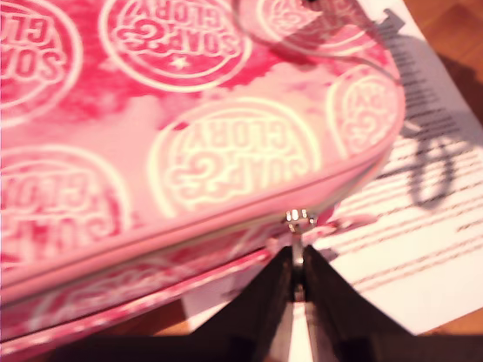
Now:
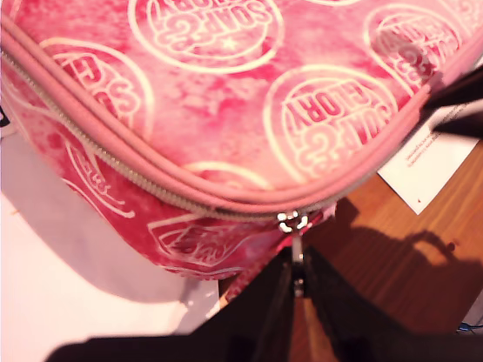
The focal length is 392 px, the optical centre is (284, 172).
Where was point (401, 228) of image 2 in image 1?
hidden
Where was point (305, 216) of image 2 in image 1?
moved
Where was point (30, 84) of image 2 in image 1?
out of view
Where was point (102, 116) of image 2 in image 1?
out of view
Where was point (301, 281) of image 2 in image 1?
on the gripper
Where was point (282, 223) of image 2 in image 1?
moved
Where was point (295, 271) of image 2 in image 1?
on the gripper
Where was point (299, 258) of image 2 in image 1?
on the gripper
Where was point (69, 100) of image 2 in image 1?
out of view
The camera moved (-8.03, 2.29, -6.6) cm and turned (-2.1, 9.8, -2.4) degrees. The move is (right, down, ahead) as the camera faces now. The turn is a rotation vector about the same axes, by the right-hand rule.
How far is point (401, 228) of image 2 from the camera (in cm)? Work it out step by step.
In image 1: hidden, so can't triangulate
Depth: about 27.5 cm
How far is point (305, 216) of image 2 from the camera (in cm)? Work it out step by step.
In image 1: it moved, so can't triangulate
Depth: about 13.2 cm
